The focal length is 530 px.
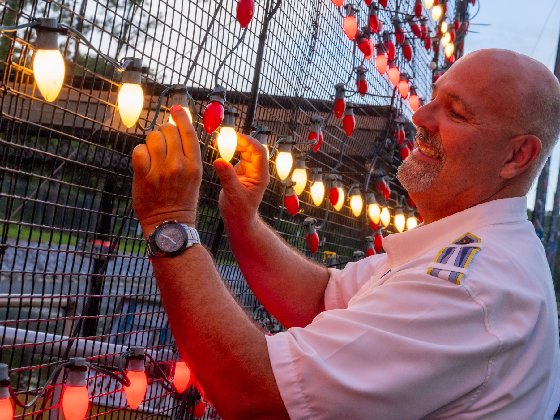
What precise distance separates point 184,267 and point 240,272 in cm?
172

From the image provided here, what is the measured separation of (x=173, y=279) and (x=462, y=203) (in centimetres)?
78

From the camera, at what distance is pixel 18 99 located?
184 centimetres

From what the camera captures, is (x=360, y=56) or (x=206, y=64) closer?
(x=206, y=64)

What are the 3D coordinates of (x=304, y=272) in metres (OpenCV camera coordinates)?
(0.08, 0.20, 1.70)

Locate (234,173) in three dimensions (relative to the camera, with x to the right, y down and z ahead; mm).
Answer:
(-121, -98, 1416)

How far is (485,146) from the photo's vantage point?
1362 mm

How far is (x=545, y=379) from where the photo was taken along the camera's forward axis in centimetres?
106

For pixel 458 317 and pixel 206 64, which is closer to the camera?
pixel 458 317

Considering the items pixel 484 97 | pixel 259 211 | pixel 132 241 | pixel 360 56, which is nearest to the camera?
pixel 484 97

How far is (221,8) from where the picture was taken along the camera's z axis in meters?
2.20

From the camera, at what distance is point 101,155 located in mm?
1805

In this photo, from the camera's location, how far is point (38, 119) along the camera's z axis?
5.56 feet

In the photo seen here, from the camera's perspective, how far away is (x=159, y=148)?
3.45 ft

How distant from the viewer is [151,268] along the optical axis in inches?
90.1

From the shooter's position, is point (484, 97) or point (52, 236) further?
point (52, 236)

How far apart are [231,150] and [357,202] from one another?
1870mm

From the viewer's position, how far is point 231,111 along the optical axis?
178 cm

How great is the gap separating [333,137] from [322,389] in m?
3.08

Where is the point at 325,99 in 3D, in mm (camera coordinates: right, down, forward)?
(301, -725, 3512)

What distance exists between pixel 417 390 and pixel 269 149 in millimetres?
1854

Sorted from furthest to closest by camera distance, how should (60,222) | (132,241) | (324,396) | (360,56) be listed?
(360,56) > (60,222) > (132,241) > (324,396)

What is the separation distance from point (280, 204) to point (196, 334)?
6.52ft
